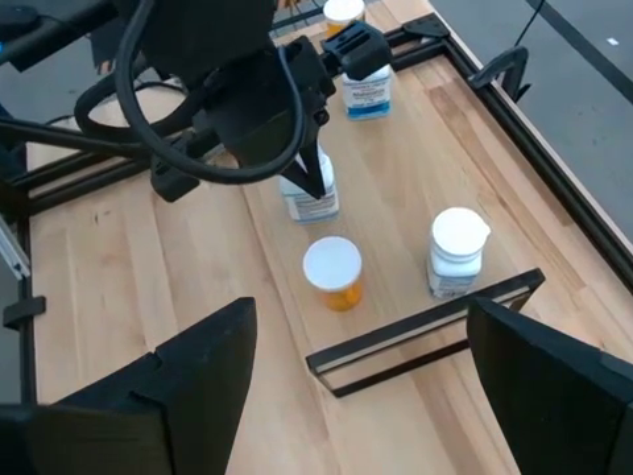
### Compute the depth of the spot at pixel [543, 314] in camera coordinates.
I'd estimate 496 mm.

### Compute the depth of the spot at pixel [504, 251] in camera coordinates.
I'd estimate 387 mm.

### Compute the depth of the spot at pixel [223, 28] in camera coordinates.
I'd estimate 196 mm.

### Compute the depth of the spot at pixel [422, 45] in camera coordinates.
I'd estimate 703 mm.

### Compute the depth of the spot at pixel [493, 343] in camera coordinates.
I'd estimate 91 mm.

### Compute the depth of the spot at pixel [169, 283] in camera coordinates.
I'd estimate 594 mm.

